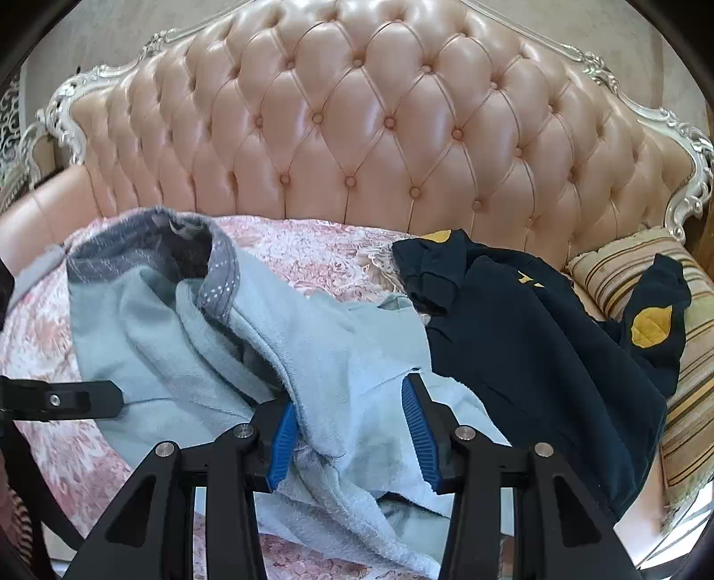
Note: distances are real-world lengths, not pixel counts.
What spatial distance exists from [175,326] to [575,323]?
39.2cm

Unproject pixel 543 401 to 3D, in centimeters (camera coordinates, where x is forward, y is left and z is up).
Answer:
(22.4, -20.0, -10.0)

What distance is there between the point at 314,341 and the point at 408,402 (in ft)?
0.166

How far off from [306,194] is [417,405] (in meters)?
0.576

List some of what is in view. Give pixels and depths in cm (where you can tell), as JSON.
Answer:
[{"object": "dark shirt", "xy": [536, 339], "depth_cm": 27.1}, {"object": "striped cushion", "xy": [687, 357]}, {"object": "sofa", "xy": [388, 121], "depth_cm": 45.3}, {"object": "light blue garment", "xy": [313, 357], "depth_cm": 11.8}]

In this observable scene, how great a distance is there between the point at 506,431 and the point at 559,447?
62 mm

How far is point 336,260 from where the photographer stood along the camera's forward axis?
1.391ft

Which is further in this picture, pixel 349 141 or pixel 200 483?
pixel 349 141

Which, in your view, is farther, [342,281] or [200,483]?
[342,281]

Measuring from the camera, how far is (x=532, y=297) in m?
0.311

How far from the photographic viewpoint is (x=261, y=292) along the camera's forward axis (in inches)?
4.54

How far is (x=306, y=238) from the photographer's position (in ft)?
1.568

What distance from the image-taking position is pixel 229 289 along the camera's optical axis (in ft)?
0.345

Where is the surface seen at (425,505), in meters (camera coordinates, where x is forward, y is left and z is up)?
(0.134, -0.046, -0.125)

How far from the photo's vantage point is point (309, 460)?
0.363ft

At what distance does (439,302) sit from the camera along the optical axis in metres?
0.333

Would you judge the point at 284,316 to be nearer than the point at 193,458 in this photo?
No

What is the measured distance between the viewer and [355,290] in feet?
1.192
